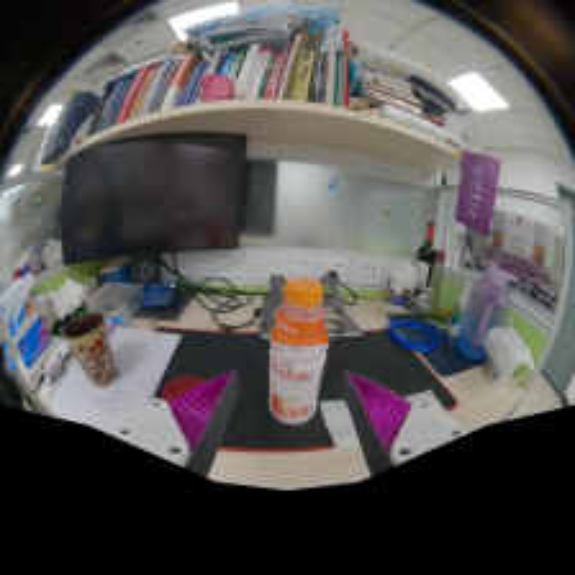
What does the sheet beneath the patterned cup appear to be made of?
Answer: It appears to be made of paper.
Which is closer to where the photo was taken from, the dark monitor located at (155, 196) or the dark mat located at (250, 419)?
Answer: That would be the dark mat.
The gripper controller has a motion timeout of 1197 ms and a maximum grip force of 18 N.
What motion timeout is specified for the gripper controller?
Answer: The specified motion timeout is 1197 ms.
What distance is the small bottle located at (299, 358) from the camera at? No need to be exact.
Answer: 212 mm or so.
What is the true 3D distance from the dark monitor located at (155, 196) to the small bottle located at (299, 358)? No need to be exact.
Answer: About 518 mm apart.
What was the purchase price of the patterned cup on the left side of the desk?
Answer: The price of the cup cannot be determined from the photo.
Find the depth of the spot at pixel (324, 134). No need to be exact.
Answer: About 465 mm.
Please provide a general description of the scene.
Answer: The image shows an office desk viewed through a wide-angle lens, with a gripper reaching in from the lower edge. A bottle with an orange cap stands on a dark mat, surrounded by items such as a patterned cup, papers, cables and a monitor. A shelf filled with books runs above the desk.
